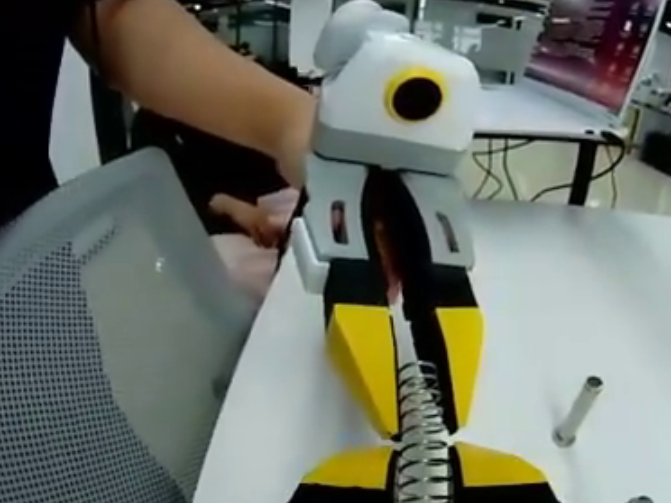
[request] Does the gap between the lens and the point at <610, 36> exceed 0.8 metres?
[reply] nope
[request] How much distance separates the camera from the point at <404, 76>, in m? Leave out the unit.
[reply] 0.152
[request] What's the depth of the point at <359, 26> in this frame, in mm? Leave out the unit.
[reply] 164
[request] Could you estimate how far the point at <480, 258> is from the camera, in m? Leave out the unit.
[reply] 0.399
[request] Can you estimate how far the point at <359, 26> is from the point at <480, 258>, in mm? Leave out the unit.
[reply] 303
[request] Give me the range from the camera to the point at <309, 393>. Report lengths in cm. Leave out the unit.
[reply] 25.8
